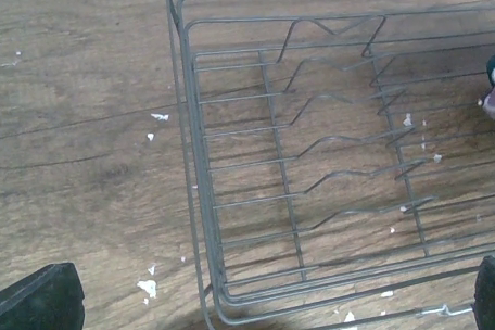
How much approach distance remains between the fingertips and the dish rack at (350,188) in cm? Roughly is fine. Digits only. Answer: 25
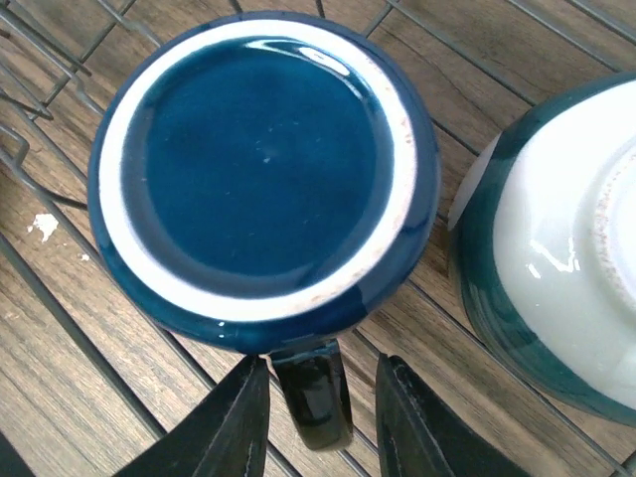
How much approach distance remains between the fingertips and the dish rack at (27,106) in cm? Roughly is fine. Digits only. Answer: 15
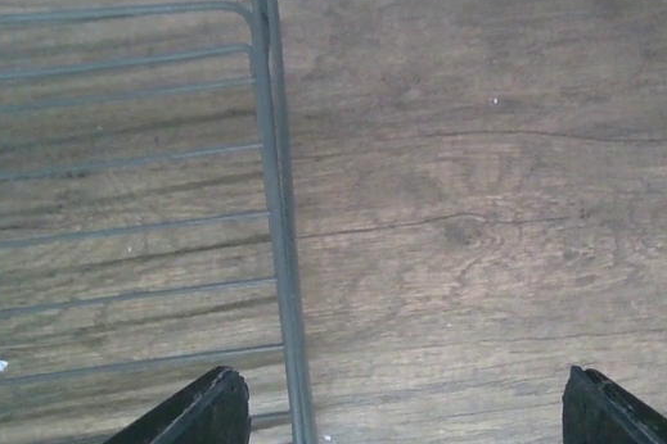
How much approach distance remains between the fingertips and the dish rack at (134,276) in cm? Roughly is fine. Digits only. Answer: 13
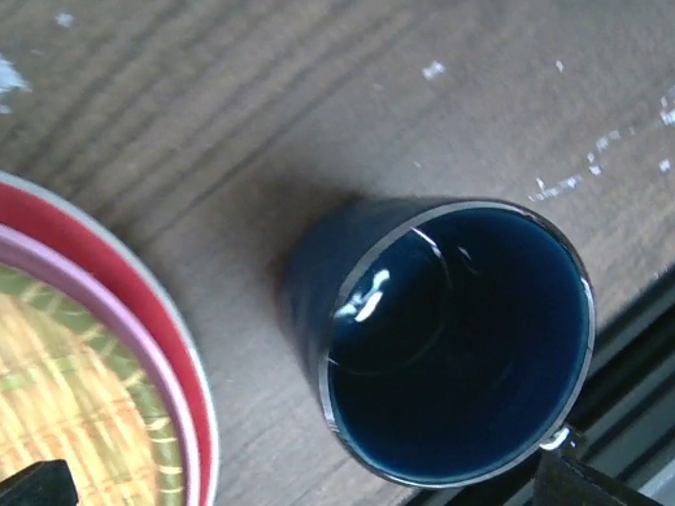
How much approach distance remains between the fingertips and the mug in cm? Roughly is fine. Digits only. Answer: 13
